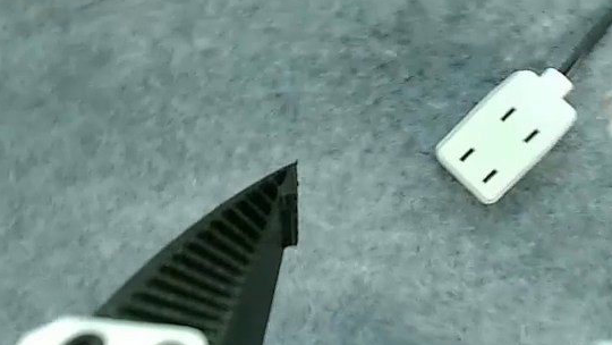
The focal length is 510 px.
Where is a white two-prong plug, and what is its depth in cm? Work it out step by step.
Position in the image: (519, 121)
Edges: (460, 181), (564, 76)
Span in pixels = √((564 − 460)² + (181 − 76)²) = 148 px
Real span ≈ 5.7 cm
Depth = focal length × real span ÷ span in pixels = 510 × 5.7 ÷ 148 = 19.6 cm
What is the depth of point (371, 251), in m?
0.226
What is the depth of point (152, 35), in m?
0.241
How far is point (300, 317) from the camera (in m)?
0.232
